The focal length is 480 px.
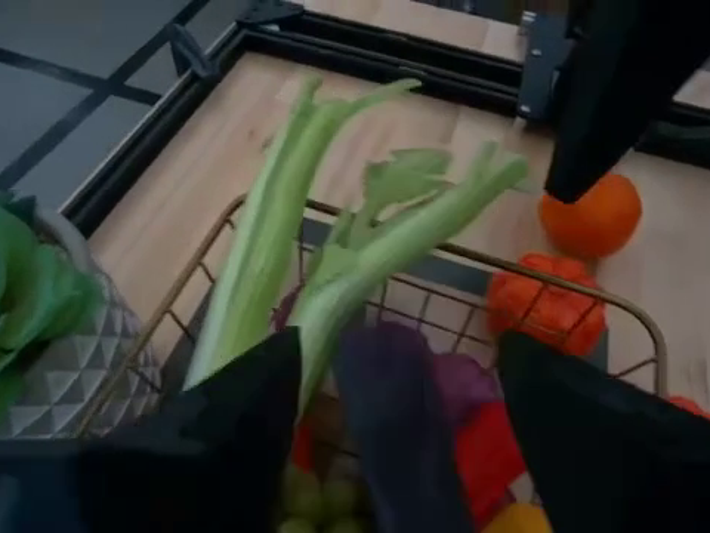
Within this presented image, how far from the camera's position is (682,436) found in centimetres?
5.9

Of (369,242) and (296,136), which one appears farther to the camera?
(296,136)

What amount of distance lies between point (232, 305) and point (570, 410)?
0.518ft

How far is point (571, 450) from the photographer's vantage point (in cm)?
7.7

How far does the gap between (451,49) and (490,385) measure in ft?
1.436

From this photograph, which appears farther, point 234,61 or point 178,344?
point 234,61

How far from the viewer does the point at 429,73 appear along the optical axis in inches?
20.62

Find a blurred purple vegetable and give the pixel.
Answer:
[398, 430]

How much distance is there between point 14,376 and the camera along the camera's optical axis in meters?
0.180

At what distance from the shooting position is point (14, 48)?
2045 millimetres

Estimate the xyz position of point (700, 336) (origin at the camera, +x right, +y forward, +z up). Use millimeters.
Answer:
(269, 363, -55)

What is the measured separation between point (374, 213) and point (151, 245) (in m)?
0.223

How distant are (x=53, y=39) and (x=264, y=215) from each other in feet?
8.072

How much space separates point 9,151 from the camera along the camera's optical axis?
67.02 inches

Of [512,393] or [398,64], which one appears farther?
[398,64]

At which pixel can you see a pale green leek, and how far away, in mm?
(259,236), 215 mm

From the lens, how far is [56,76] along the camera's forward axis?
1955 millimetres

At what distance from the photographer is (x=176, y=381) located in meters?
0.318

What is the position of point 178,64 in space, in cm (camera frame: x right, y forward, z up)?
(-18.8, 51.3, 21.5)
